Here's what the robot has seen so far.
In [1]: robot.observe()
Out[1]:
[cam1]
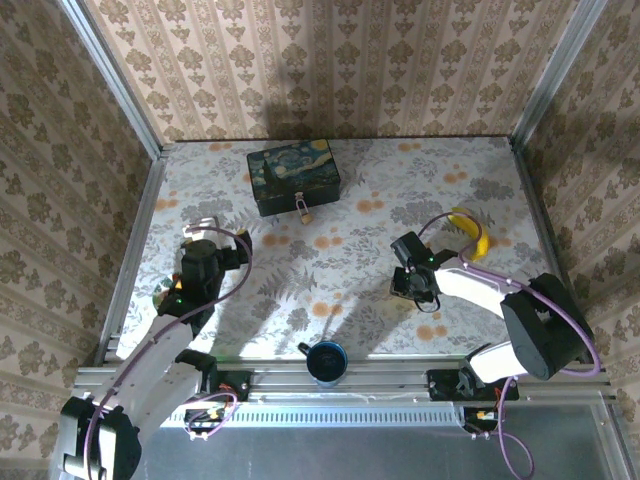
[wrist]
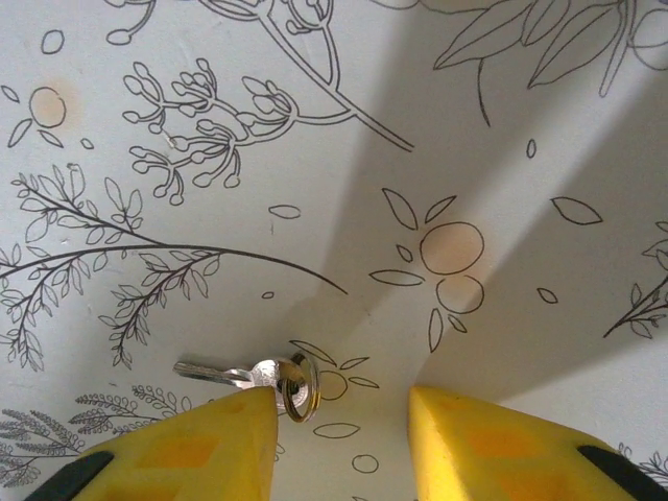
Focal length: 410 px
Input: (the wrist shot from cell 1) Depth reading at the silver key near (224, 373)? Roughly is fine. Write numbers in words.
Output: Four inches
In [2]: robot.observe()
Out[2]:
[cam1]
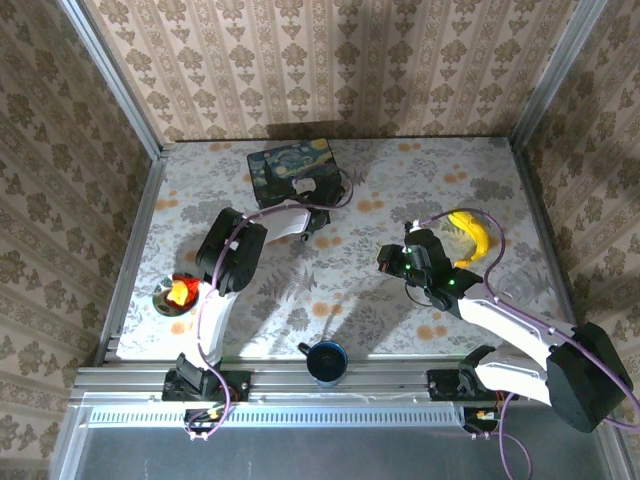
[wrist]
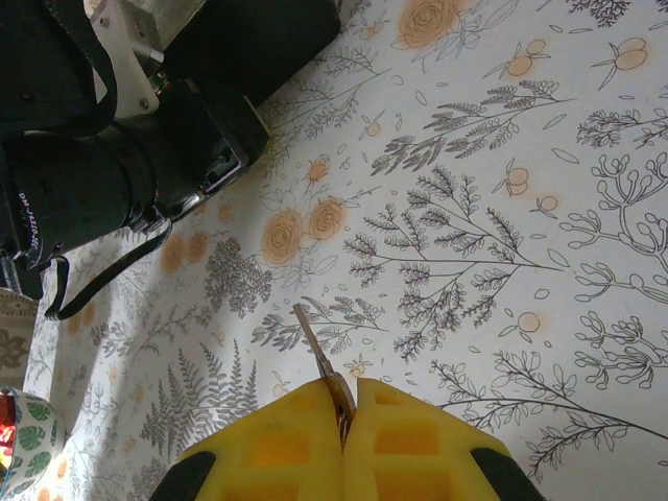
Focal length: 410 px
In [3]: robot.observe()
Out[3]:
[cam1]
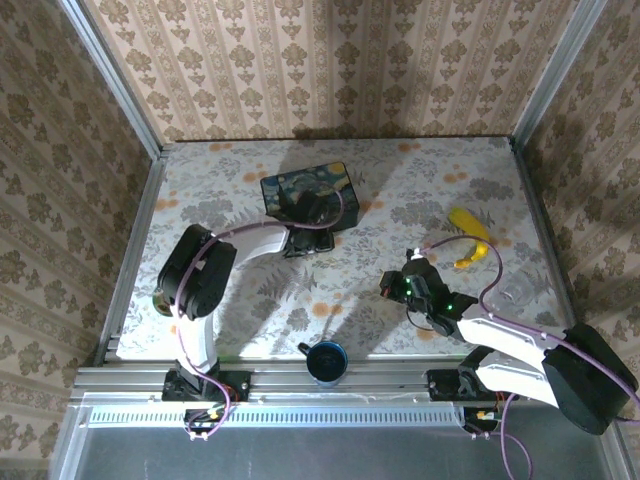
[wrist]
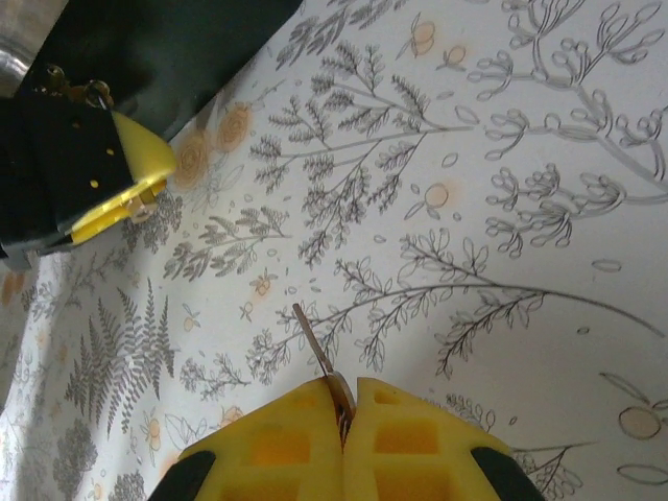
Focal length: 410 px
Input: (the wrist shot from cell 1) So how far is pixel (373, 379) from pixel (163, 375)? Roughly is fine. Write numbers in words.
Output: Two inches
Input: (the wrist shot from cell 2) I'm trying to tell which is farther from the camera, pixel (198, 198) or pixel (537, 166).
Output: Pixel (198, 198)
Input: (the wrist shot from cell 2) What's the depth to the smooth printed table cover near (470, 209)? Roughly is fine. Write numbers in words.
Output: Eight inches
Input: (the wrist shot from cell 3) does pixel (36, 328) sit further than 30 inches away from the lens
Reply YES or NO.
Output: NO
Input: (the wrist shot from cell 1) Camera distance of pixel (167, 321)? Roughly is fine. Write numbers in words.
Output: Four inches
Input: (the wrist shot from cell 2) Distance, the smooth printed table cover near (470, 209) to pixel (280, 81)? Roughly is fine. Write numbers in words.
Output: Eight inches
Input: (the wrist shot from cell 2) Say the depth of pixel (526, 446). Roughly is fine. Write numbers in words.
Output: Seven inches
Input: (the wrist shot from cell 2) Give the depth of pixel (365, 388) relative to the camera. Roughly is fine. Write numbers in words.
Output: Three inches
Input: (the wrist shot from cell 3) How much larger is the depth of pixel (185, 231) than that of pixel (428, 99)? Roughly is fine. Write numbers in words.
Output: Four inches
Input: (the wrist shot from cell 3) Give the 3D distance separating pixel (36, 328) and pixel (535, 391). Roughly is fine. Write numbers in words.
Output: Seventeen inches
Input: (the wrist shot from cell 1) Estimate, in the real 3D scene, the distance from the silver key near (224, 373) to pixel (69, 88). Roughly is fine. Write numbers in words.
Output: Three inches
